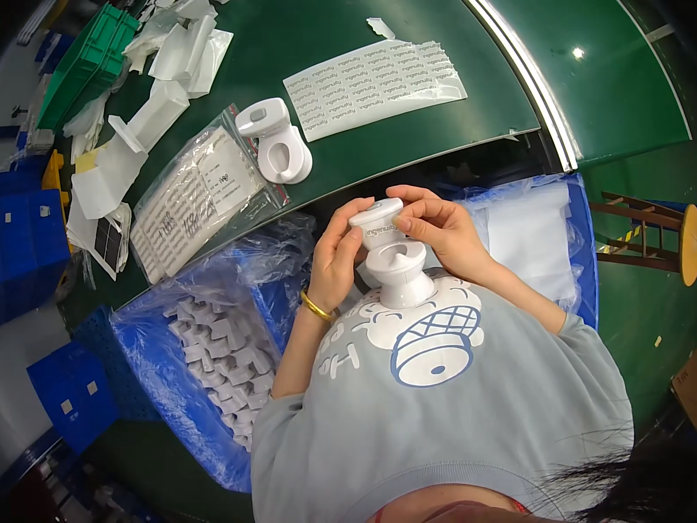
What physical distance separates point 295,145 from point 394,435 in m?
0.338

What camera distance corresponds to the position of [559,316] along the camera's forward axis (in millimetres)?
280

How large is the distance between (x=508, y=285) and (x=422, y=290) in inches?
4.35

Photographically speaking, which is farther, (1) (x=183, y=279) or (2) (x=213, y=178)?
(1) (x=183, y=279)

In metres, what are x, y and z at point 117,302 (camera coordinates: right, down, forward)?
(-0.581, 0.093, 0.481)

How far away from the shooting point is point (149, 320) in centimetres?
59.9

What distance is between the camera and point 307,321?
32.1 cm

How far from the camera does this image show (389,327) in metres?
0.250

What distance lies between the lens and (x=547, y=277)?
0.797 metres

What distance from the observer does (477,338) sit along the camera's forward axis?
8.35 inches

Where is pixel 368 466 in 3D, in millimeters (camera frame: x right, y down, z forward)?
(16, 157, 162)

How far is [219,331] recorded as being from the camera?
70.1 cm

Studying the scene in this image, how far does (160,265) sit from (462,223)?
0.506 m

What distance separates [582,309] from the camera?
776 millimetres

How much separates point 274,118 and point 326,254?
177mm

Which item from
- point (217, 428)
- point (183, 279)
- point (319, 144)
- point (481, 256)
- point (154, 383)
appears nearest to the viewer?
point (481, 256)

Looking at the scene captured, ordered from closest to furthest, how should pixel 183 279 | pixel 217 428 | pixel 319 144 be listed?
pixel 319 144 → pixel 183 279 → pixel 217 428

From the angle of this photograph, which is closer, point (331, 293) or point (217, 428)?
point (331, 293)

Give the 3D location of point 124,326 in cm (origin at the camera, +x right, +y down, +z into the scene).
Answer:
(-63.9, 17.3, 54.8)

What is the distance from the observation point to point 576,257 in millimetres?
750

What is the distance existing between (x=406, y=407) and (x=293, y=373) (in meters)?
0.191

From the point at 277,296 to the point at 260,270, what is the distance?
2.64 inches

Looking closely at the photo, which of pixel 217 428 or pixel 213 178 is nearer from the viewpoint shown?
pixel 213 178
